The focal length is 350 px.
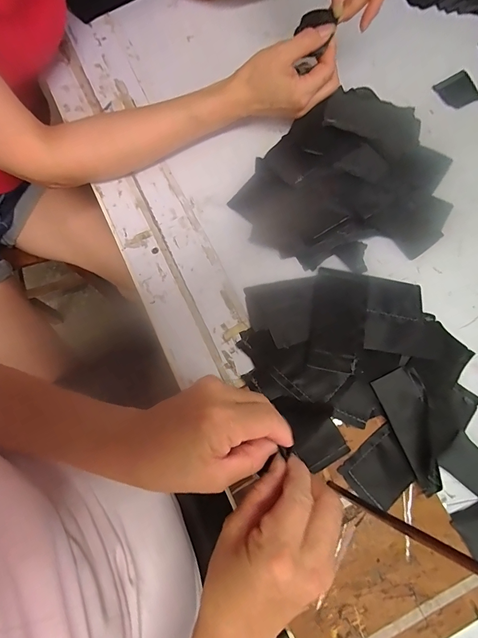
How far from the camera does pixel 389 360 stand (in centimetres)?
36.2

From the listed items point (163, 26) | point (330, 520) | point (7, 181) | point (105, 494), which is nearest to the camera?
point (330, 520)

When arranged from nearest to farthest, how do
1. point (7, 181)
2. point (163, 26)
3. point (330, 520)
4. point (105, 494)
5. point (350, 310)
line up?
point (330, 520)
point (105, 494)
point (350, 310)
point (163, 26)
point (7, 181)

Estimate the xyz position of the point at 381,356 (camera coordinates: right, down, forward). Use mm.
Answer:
(146, 39, 363)

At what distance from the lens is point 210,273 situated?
16.10 inches

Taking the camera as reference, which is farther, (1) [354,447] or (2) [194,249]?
(2) [194,249]

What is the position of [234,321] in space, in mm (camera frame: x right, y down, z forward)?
(-5, 3, 391)

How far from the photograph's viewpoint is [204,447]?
205 millimetres

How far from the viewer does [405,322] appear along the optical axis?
1.253 feet

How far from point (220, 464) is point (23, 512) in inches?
5.00

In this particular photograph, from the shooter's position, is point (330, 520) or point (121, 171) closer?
point (330, 520)

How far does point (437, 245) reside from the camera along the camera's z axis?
42.0 centimetres

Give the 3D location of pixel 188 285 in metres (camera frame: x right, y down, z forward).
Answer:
(-0.057, -0.039, 0.404)

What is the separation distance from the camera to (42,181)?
394mm

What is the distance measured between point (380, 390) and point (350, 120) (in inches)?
12.65

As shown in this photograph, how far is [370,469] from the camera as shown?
0.344 metres

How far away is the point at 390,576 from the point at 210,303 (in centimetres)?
31.3

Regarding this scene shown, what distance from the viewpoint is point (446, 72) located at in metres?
0.483

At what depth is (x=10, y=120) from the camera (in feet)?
1.085

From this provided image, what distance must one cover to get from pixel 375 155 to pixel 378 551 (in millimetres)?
423

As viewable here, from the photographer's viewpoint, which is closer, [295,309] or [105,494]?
[105,494]

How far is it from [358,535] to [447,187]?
40.3 cm

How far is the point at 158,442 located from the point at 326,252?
0.288 metres
